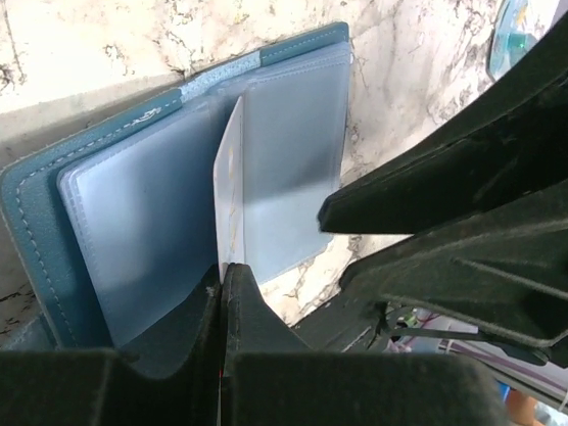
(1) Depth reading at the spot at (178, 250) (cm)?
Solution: 13.8
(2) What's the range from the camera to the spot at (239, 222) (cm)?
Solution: 16.5
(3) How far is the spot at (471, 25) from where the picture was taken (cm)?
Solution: 33.3
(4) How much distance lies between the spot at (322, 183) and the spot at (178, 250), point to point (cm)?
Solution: 8.7
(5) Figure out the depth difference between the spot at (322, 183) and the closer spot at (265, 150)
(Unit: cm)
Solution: 3.7
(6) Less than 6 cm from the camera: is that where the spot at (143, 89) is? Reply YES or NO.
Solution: NO
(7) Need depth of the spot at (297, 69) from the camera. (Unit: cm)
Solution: 16.3
